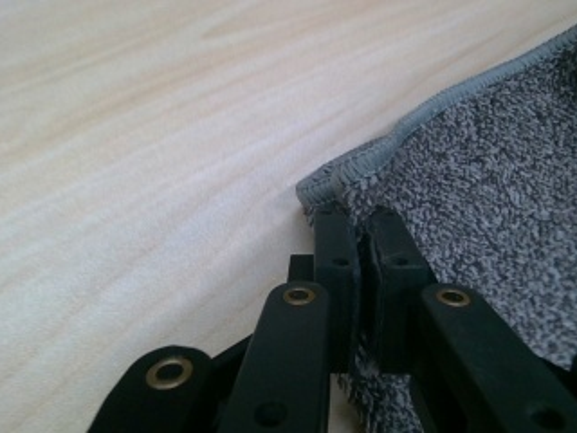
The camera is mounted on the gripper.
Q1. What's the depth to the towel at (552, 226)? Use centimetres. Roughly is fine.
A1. 12 cm

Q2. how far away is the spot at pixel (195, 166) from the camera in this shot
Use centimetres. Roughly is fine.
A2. 13 cm

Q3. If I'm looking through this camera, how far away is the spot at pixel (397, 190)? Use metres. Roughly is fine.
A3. 0.12 m

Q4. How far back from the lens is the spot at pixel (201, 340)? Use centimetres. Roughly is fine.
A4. 11 cm

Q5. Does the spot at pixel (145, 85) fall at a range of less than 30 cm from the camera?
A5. Yes

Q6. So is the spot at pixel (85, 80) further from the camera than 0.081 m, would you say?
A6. Yes

